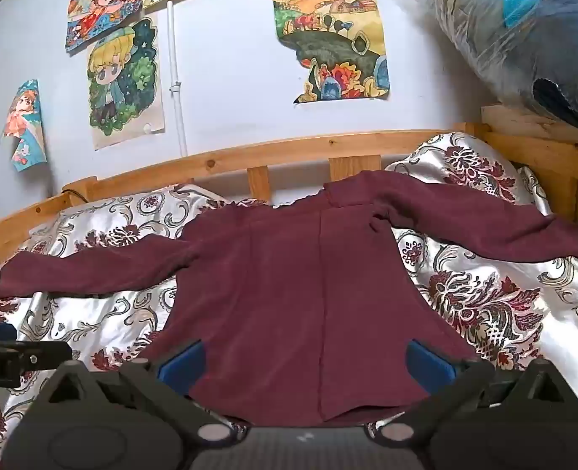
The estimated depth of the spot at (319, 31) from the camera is 664 mm.
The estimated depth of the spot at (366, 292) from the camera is 380 mm.
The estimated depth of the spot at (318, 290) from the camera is 408 mm.
